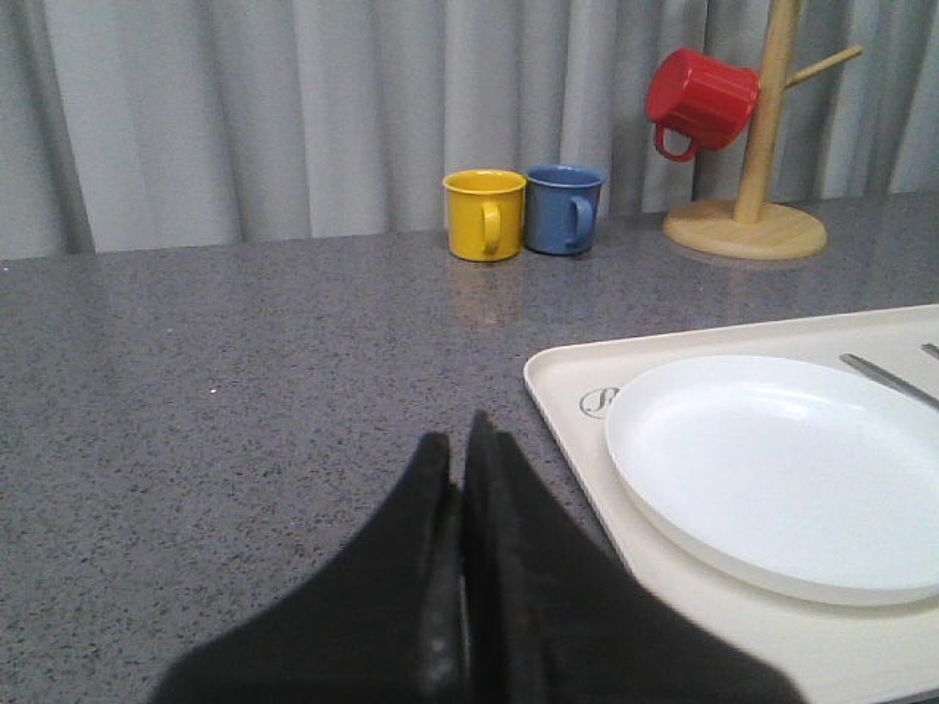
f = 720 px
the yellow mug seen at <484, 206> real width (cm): 6.7
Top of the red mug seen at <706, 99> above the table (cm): 16.7
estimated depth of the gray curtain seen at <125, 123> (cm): 64.1
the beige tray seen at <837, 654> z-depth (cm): 27.8
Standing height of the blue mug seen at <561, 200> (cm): 7.0
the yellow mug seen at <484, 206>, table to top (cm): 6.8
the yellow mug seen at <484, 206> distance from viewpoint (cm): 62.8
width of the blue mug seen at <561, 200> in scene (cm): 6.7
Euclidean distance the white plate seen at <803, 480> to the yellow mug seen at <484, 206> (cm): 35.3
